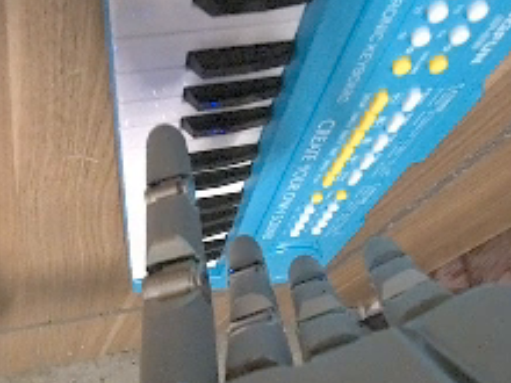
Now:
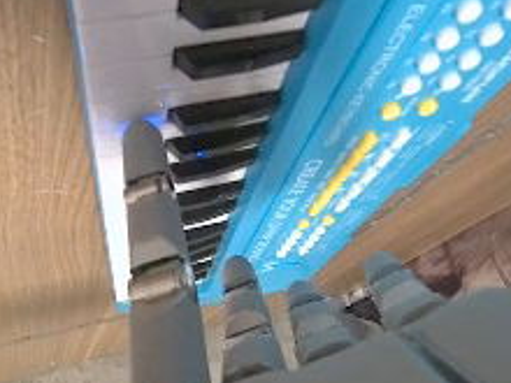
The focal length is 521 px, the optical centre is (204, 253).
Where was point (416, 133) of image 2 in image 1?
[428, 96]
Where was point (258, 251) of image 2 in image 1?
[272, 228]
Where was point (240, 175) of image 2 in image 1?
[254, 135]
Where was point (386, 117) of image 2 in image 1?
[397, 73]
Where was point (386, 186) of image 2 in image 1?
[399, 160]
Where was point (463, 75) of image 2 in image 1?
[471, 28]
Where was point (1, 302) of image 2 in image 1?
[27, 278]
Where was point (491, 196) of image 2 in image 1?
[509, 205]
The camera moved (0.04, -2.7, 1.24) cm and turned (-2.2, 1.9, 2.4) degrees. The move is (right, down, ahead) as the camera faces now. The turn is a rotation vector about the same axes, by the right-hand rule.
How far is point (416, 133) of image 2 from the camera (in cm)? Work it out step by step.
Same point in image 1: (428, 96)
Lens distortion: small, but non-square pixels can throw off triangulation
Depth by eye: about 20.6 cm
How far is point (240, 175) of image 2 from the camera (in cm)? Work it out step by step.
Same point in image 1: (254, 135)
Lens distortion: small, but non-square pixels can throw off triangulation
Depth by eye: about 22.1 cm
